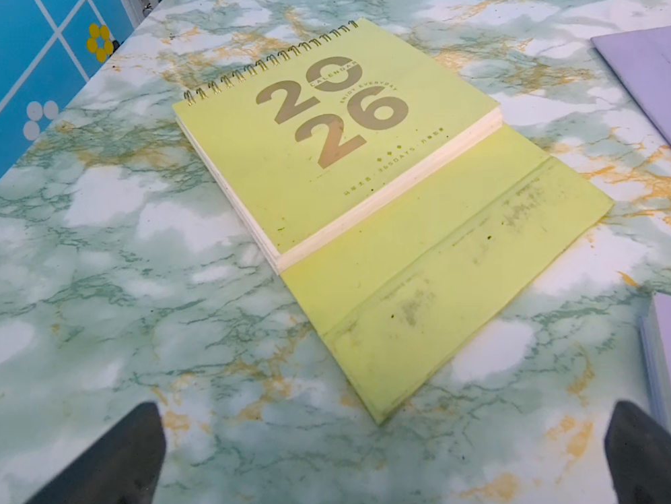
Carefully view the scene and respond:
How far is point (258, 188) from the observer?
0.802 ft

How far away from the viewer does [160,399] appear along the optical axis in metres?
0.21

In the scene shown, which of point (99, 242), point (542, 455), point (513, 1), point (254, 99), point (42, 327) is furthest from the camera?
point (513, 1)

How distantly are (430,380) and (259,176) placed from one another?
0.432 ft

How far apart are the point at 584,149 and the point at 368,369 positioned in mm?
167

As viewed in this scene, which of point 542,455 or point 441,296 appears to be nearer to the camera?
point 542,455

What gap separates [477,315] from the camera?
7.81 inches

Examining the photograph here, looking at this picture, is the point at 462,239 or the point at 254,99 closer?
the point at 462,239

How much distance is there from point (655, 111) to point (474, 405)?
20.0 cm

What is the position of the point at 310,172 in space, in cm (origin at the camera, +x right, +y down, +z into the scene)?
(-1.3, -4.2, 24.6)

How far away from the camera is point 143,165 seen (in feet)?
0.96

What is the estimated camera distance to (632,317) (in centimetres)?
18.8

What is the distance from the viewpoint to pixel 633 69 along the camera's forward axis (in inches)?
10.58

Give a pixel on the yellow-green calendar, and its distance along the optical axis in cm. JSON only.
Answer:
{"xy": [336, 154], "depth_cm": 25.1}

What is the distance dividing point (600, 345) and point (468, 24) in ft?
0.82

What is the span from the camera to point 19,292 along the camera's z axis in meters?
0.25

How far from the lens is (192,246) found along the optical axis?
252 millimetres

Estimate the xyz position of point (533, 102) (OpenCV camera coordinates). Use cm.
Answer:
(12.6, -8.9, 26.8)
